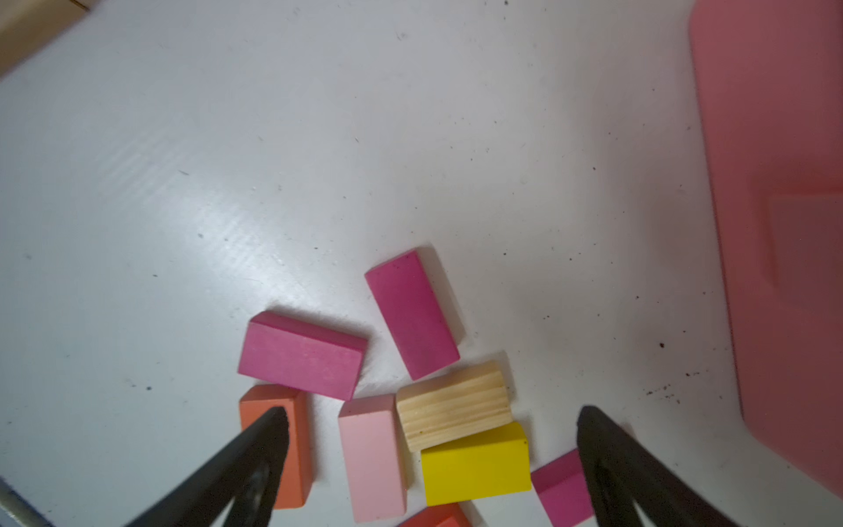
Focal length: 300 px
Prompt: In camera terms, does the TCP go up or down to point at the yellow block at pixel 475,464?
Response: Down

Prompt: What is the fingertip distance to the striped wood block at pixel 452,406?
Response: About 74mm

Prompt: Lateral shift needed to align the end effector with the yellow block at pixel 475,464?
Response: 27mm to the right

